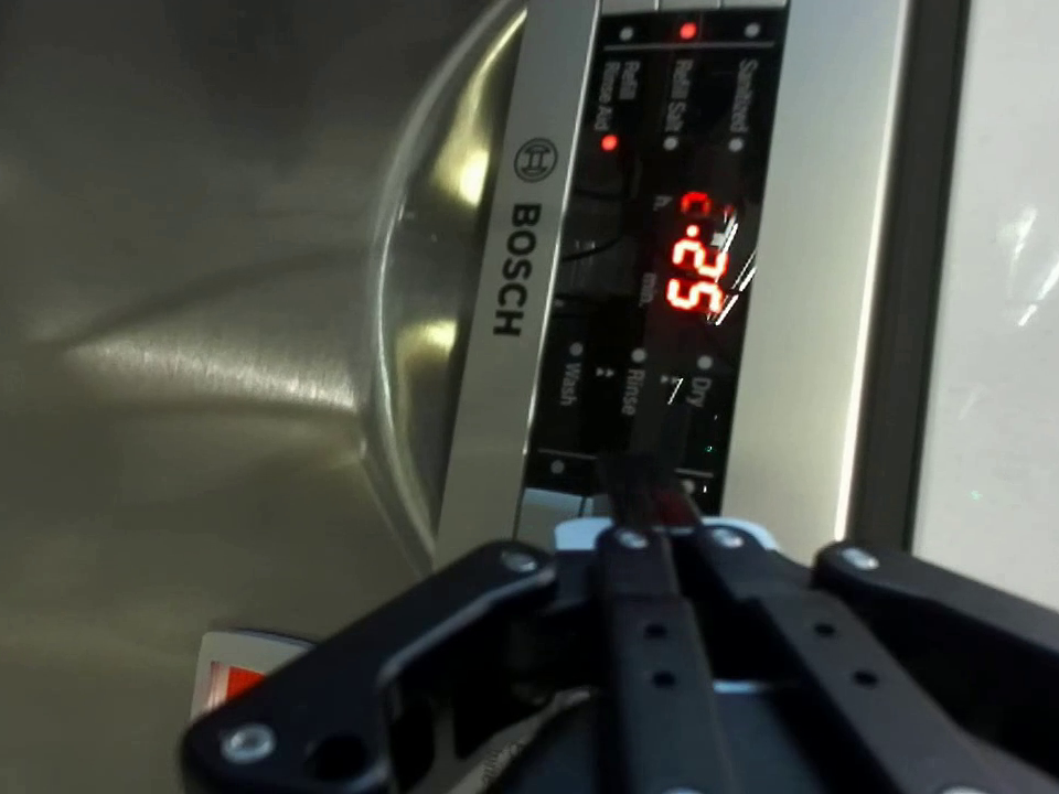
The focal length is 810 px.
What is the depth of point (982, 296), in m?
0.177
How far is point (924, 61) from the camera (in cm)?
18.7
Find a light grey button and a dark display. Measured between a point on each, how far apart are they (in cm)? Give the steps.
Light grey button: pixel (541, 511), depth ≈ 19.0 cm
Dark display: pixel (643, 345), depth ≈ 18.9 cm
Offset across the image ≈ 4.6 cm
Depth offset = 19.0 − 18.9 = 0.1 cm
Straight-line distance = √(offset across the image² + depth offset²) = √(4.6² + 0.1²) = 4.6 cm
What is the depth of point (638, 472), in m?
0.155
